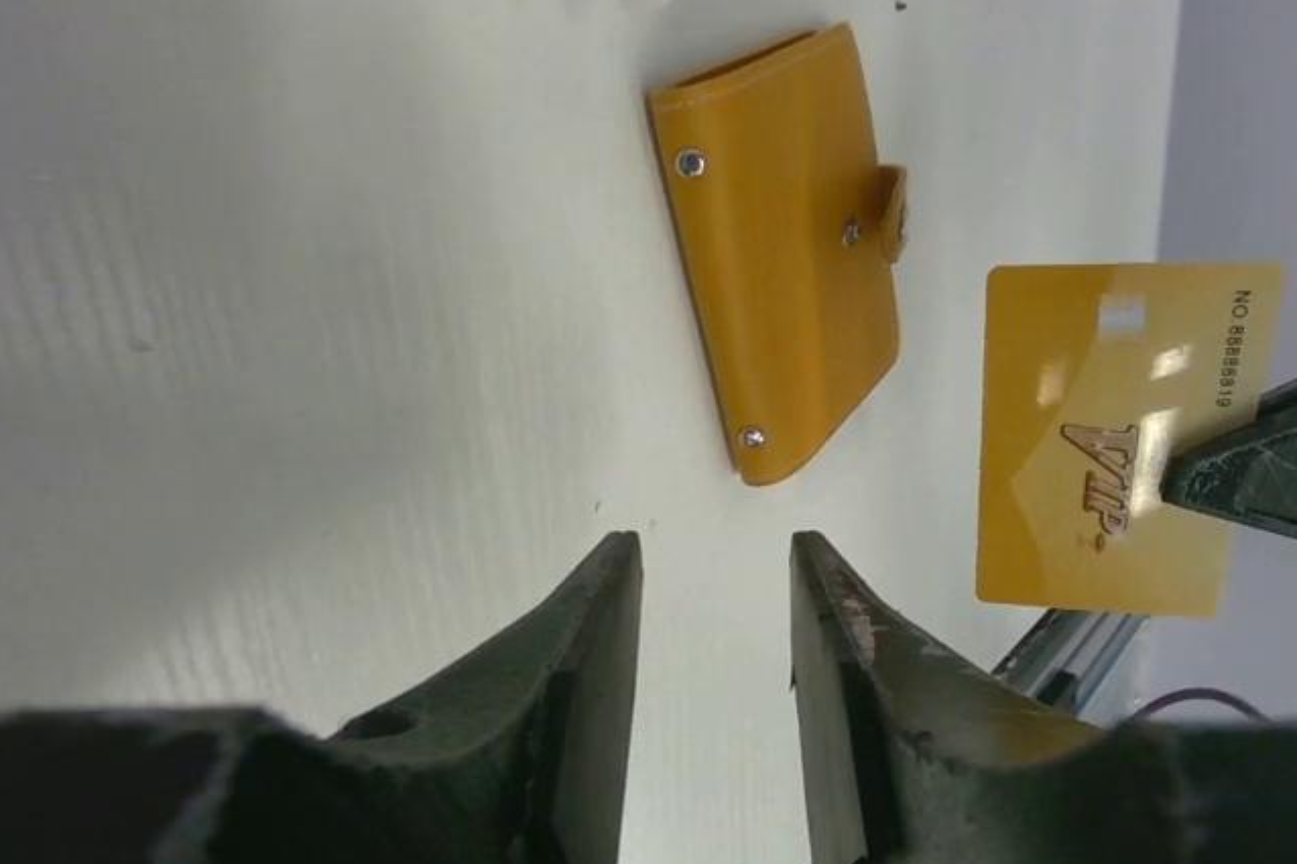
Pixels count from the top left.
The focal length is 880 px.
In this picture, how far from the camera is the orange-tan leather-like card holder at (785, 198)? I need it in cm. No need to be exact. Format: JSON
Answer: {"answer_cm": 22}
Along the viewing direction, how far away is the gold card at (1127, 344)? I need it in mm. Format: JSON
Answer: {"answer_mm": 175}
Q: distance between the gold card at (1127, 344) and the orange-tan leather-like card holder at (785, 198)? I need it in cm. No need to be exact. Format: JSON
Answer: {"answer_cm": 9}
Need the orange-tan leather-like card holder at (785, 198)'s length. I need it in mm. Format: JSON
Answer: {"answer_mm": 103}
